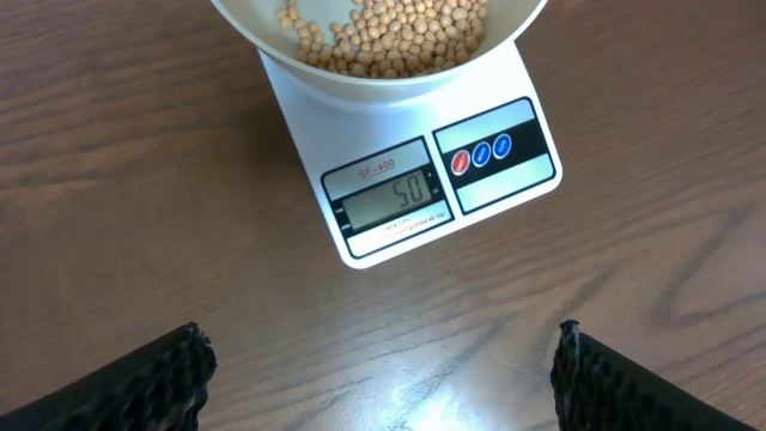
**Question:** Can u tell how long the display is
Report lengths in millimetres.
**Answer:** 51 mm

**Question:** How wide should I open the fingers to get around the display? Report lengths in millimetres.
**Answer:** 20 mm

**Question:** i need the depth for the display
Report lengths in millimetres.
**Answer:** 238 mm

